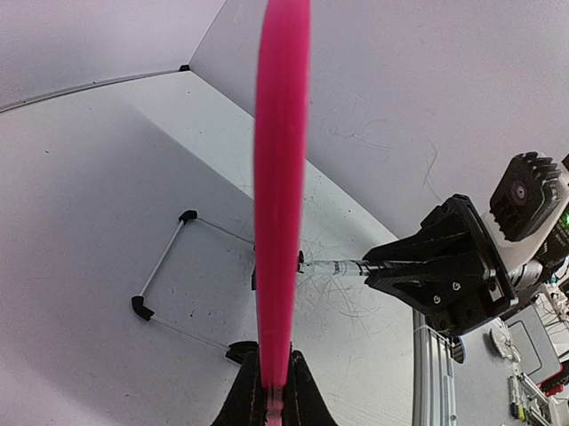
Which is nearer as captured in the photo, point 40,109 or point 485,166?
point 40,109

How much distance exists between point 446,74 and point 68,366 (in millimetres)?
764

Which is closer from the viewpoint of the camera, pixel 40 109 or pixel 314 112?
pixel 40 109

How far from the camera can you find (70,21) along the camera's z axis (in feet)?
1.016

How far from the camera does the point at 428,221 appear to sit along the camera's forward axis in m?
0.223

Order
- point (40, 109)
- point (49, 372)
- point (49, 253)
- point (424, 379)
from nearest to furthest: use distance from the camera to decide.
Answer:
point (49, 372), point (49, 253), point (40, 109), point (424, 379)

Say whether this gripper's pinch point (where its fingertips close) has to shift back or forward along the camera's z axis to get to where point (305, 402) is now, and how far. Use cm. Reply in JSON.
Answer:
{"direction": "back", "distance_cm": 3.0}

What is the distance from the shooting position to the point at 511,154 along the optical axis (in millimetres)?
552

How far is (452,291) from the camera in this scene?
18.1 cm

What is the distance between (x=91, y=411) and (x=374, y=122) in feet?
2.272

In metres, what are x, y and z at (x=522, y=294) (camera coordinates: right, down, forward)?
(0.227, 0.080, 0.209)

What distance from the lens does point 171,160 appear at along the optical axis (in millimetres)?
420

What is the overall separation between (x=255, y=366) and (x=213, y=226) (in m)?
0.314

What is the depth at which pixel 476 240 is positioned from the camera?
17.9cm

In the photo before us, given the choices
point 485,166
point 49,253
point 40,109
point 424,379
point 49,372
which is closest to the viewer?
point 49,372

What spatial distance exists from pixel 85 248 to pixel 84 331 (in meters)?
0.085

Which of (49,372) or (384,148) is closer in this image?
(49,372)

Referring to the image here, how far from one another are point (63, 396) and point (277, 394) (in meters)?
0.208

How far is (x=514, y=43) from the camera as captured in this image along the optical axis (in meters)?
0.449

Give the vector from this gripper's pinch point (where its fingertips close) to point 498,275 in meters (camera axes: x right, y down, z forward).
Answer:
(0.155, -0.004, 0.077)

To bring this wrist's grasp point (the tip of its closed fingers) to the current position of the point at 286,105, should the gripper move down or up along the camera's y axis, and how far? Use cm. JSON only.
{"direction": "up", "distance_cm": 6.5}

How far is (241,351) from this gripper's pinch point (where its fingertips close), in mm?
207

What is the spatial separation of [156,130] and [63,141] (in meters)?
0.160

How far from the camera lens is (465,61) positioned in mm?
512

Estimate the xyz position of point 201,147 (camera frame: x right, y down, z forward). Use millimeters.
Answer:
(-125, -99, 486)

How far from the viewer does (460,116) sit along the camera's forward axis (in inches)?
22.27

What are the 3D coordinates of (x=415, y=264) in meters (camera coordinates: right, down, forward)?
(0.088, 0.036, 0.176)
